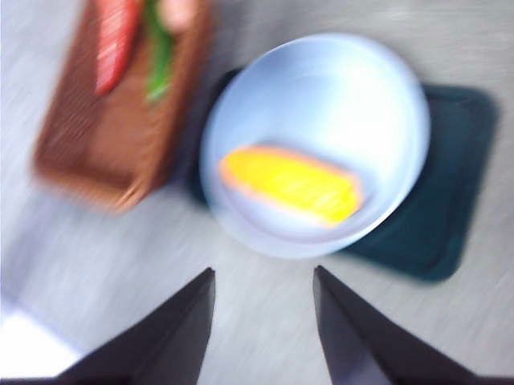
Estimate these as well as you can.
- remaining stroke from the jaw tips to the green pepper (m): 0.339
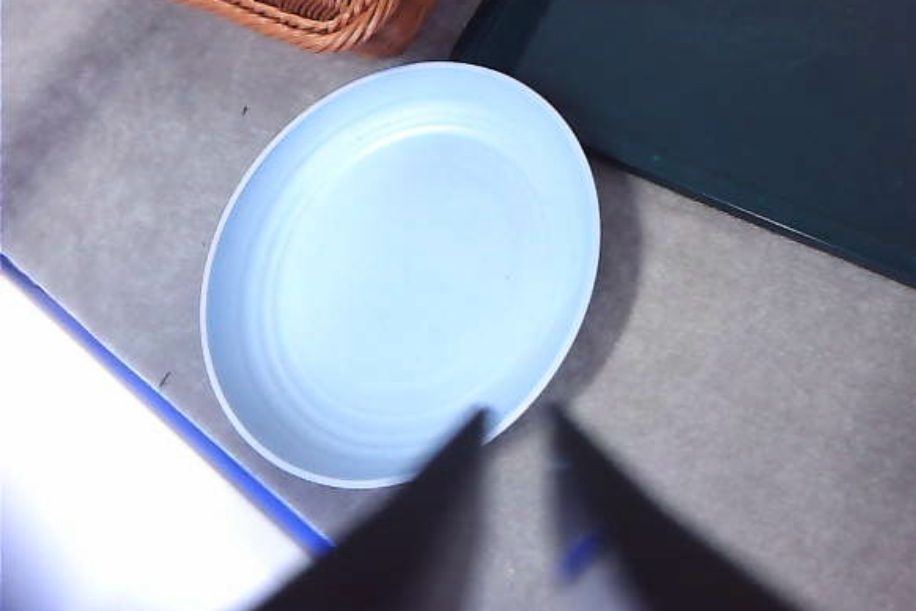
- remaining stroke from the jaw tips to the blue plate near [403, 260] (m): 0.213
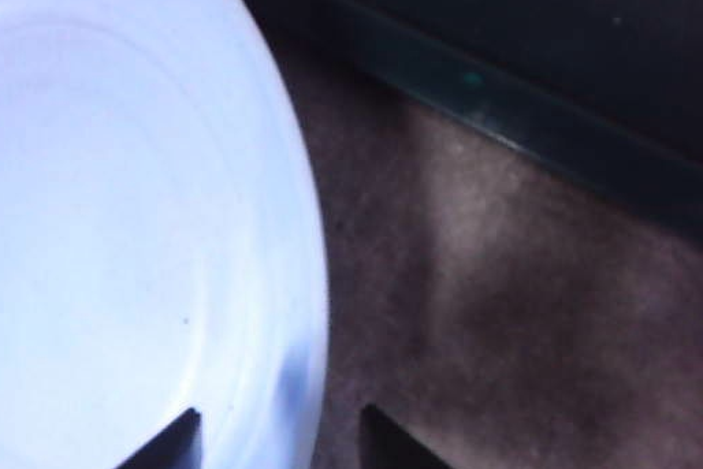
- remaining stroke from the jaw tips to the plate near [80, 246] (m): 0.045
